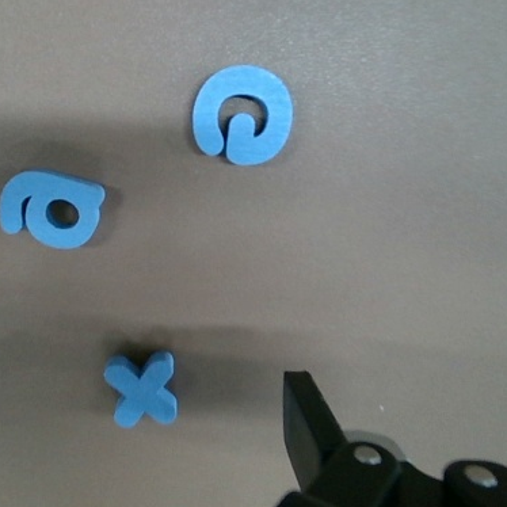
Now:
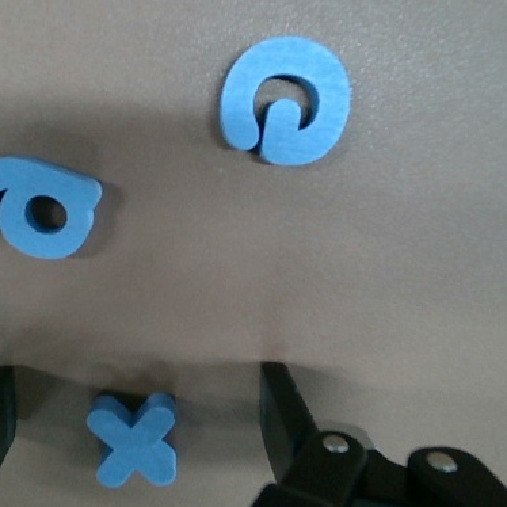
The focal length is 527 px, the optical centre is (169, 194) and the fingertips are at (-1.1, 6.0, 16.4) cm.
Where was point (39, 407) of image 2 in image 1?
[65, 366]
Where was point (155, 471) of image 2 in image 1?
[160, 412]
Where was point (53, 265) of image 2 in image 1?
[70, 253]
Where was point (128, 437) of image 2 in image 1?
[137, 386]
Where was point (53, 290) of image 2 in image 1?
[71, 273]
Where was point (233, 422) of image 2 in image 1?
[221, 371]
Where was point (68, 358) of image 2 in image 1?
[86, 327]
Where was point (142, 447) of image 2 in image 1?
[148, 393]
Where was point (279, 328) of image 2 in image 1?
[253, 294]
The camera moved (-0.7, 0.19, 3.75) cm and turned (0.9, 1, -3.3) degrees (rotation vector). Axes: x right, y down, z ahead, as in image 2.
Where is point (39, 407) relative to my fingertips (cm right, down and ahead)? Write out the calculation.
In image 1: (65, 366)
Lens distortion: small
Without the rotation = (65, 366) rotated by (-0.9, -1, 3.3) degrees = (45, 369)
Parallax in y = 369 - 407 = -38 px
Pixels from centre = 369 - 194 = 175 px
Depth = (focal length · move down - pixels from centre · move ahead) / parallax = (527 · 0.19 - 175 · 3.75) / (-38) = (100.13 - 656.25) / (-38) = -556.12 / (-38) = 14.6 cm
Right of the camera = (x - centre x) · depth / focal length = (39 - 169) · 14.6 / 527 = -3.6 cm
Down from the camera = (y - centre y) · depth / focal length = (407 - 194) · 14.6 / 527 = 5.9 cm
From the fingertips = (right, down, depth) - fingertips = (-3.6, 5.9, 14.6) - (-1.1, 6.0, 16.4) = (-2.5, -0.1, -1.8) cm
Is that point where the fingertips would close? maybe
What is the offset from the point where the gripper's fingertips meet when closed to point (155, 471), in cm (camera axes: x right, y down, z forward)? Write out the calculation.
In image 1: (160, 412)
Lens distortion: small
Without the rotation = (160, 412) rotated by (-0.9, -1, 3.3) degrees = (138, 421)
Parallax in y = 421 - 471 = -50 px
Pixels from centre = 421 - 194 = 227 px
Depth = (focal length · move down - pixels from centre · move ahead) / parallax = (527 · 0.19 - 227 · 3.75) / (-50) = (100.13 - 851.25) / (-50) = -751.12 / (-50) = 15.0 cm
Right of the camera = (x - centre x) · depth / focal length = (155 - 169) · 15.0 / 527 = -0.4 cm
Down from the camera = (y - centre y) · depth / focal length = (471 - 194) · 15.0 / 527 = 7.9 cm
From the fingertips = (right, down, depth) - fingertips = (-0.4, 7.9, 15.0) - (-1.1, 6.0, 16.4) = (0.7, 1.9, -1.4) cm
Is that point where the fingertips would close? no
